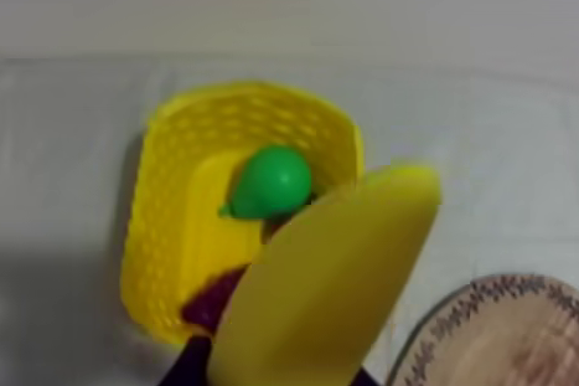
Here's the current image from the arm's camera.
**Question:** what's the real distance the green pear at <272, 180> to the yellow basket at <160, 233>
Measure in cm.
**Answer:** It's about 11.9 cm.

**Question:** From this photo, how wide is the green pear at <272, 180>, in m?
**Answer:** 0.077 m wide.

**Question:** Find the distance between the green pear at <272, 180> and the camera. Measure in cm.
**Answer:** Roughly 46.1 cm.

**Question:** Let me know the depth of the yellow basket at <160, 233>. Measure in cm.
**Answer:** Maybe 45.9 cm.

